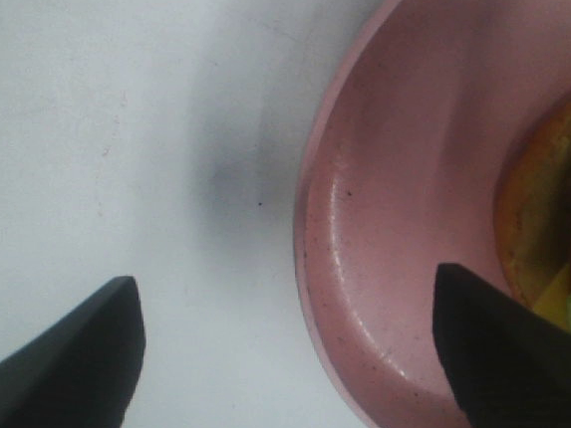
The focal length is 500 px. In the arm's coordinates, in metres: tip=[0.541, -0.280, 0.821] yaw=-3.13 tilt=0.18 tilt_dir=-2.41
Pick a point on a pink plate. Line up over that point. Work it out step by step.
Pink plate: pixel (398, 205)
Where the gripper would land: (256, 229)
Error right in the image ≈ 0.046 m
Error up in the image ≈ 0.009 m
Image right, in the arm's axes = (cos(yaw), sin(yaw)) = (cos(-3.13), sin(-3.13)) = (-1.000, -0.012)
Image up, in the arm's axes = (-sin(yaw), cos(yaw)) = (0.012, -1.000)
Move = error right × image right + error up × image up = 0.046 × (-1.000, -0.012) + 0.009 × (0.012, -1.000) = (-0.046, -0.010) m
Goal = tip + move = (0.541, -0.280) + (-0.046, -0.010) = (0.495, -0.290) m
Distance to move = √((-0.046)² + (-0.010)²) = 0.047 m
Already lined up (within 0.02 m)? 0.047 ≥ 0.02, so no
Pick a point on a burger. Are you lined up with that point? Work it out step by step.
Burger: pixel (548, 225)
Where the gripper would land: (256, 229)
Error right in the image ≈ 0.091 m
Error up in the image ≈ 0.006 m
Image right, in the arm's axes = (cos(yaw), sin(yaw)) = (cos(-3.13), sin(-3.13)) = (-1.000, -0.012)
Image up, in the arm's axes = (-sin(yaw), cos(yaw)) = (0.012, -1.000)
Move = error right × image right + error up × image up = 0.091 × (-1.000, -0.012) + 0.006 × (0.012, -1.000) = (-0.091, -0.007) m
Goal = tip + move = (0.541, -0.280) + (-0.091, -0.007) = (0.450, -0.287) m
Distance to move = √((-0.091)² + (-0.007)²) = 0.091 m
Lined up (within 0.02 m)? 0.091 ≥ 0.02, so no
